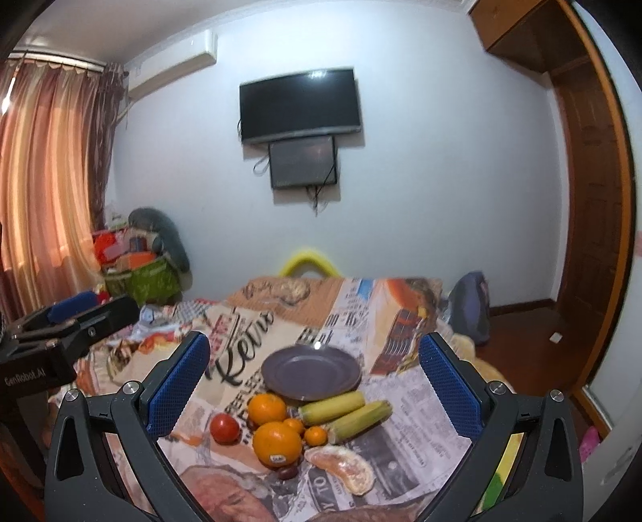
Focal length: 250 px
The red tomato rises 43 mm from the bed.
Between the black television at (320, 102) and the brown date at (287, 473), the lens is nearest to the brown date.
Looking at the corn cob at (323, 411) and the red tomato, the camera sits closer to the red tomato.
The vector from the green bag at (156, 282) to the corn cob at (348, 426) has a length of 1615 mm.
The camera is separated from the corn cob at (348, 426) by 306 mm.
